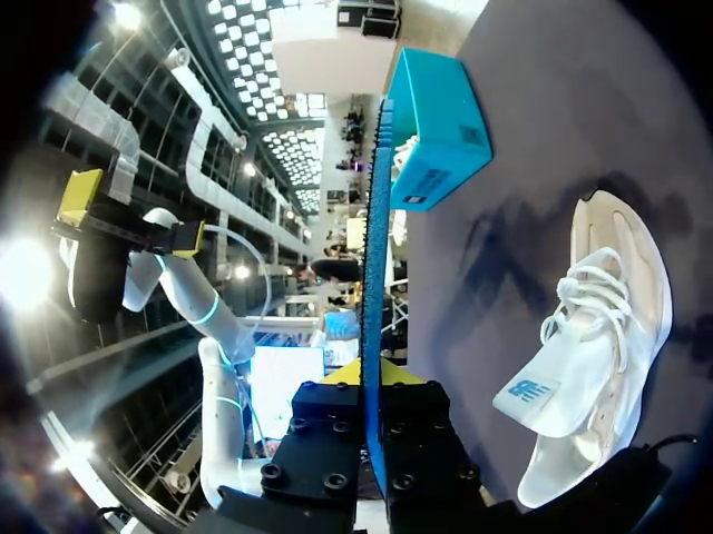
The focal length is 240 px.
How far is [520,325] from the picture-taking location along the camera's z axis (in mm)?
296

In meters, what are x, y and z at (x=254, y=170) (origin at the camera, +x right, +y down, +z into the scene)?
(-4.278, -3.746, 7.182)

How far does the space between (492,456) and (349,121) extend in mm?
8103

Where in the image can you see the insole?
[373, 302]

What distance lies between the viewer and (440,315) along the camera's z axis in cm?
60.5

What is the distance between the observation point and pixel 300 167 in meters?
7.674

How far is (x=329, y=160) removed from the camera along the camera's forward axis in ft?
23.780

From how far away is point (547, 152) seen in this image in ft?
0.699

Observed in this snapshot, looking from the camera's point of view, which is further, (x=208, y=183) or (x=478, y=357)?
(x=208, y=183)

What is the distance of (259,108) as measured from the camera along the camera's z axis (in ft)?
18.241

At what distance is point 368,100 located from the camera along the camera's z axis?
228.87 inches

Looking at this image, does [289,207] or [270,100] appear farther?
[289,207]

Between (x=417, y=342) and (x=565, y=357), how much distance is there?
0.727 meters

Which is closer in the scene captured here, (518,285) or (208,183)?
(518,285)

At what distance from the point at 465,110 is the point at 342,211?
7707 mm

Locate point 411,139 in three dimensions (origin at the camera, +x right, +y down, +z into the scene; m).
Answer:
(0.087, -0.297, 0.454)

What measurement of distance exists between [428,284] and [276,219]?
870.1 centimetres

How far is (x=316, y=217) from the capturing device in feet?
26.659
